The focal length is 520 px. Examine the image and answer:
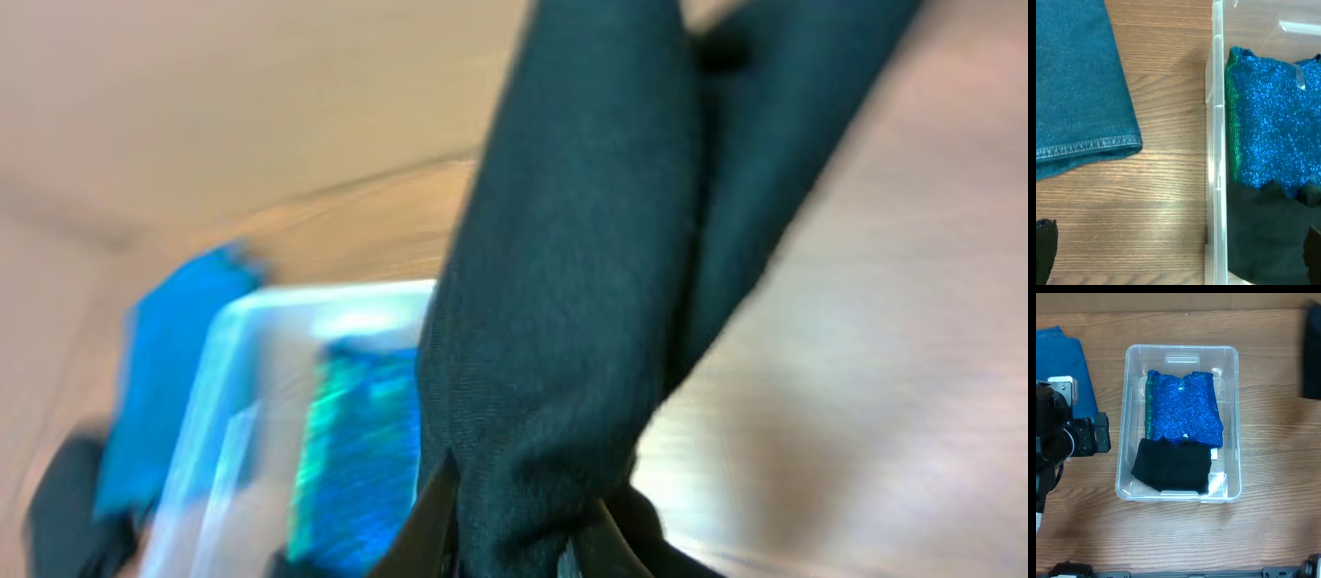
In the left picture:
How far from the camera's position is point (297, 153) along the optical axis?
64.6cm

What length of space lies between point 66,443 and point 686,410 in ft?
2.807

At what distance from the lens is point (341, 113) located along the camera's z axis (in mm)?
567

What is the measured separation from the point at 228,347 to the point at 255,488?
0.138m

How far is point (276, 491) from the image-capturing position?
0.513m

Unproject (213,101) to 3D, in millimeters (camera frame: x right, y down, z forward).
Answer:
(-324, -203, 568)

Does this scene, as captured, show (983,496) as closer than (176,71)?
Yes

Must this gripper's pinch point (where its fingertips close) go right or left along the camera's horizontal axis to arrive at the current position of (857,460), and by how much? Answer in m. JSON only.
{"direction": "right", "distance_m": 0.222}

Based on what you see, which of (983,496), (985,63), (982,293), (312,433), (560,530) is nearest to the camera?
(560,530)

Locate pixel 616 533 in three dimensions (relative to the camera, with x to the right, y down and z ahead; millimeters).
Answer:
(13, 29, 62)

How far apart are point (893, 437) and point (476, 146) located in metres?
0.466

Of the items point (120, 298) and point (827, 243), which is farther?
point (120, 298)

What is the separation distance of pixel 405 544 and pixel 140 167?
84.5 centimetres

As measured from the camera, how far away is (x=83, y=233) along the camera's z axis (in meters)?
0.943

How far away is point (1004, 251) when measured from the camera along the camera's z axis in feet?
1.084

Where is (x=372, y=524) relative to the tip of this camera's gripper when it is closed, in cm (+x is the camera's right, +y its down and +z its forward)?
(-11.3, 16.3, 33.8)

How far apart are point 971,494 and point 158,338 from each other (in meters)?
0.818

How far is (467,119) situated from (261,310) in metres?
0.284

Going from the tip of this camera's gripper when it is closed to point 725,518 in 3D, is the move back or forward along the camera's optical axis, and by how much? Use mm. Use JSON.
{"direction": "forward", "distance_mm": 258}

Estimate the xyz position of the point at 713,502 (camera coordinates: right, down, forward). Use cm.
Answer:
(14.2, 14.9, 36.0)

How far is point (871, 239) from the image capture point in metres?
0.370

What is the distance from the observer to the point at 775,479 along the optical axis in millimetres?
347

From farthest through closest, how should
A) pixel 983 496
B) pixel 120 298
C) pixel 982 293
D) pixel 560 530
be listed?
1. pixel 120 298
2. pixel 982 293
3. pixel 983 496
4. pixel 560 530

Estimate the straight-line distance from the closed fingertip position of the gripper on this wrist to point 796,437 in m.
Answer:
0.328

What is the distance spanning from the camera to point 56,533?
0.671 m

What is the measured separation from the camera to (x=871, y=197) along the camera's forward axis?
0.380 m
